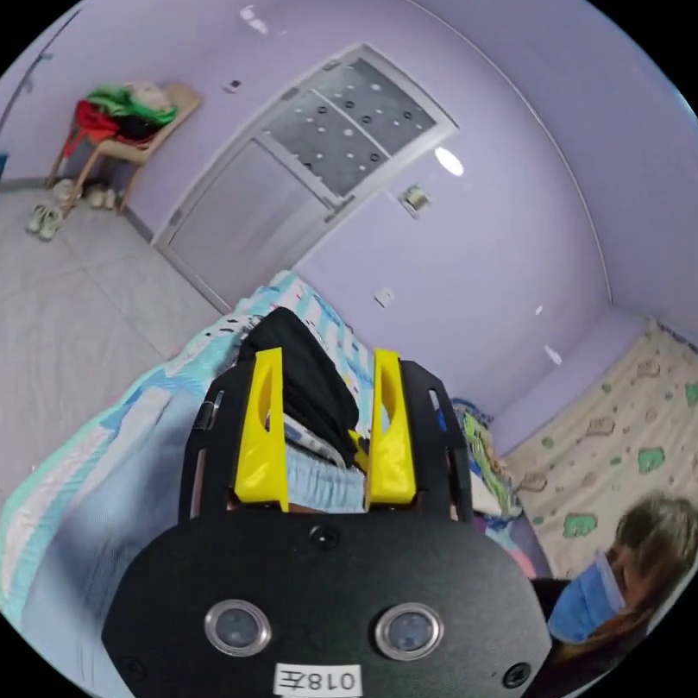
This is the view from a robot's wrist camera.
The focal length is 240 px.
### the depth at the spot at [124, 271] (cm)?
The camera is 118.2 centimetres from the spot at [124, 271].

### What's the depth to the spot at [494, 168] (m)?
That's 1.431 metres.

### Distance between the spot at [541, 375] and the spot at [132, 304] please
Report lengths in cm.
I'd say 374.7 centimetres.

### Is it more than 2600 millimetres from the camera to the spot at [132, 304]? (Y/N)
N.

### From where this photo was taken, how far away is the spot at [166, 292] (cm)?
It's about 144.9 centimetres away.

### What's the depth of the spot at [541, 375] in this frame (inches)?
It's about 88.8 inches away.

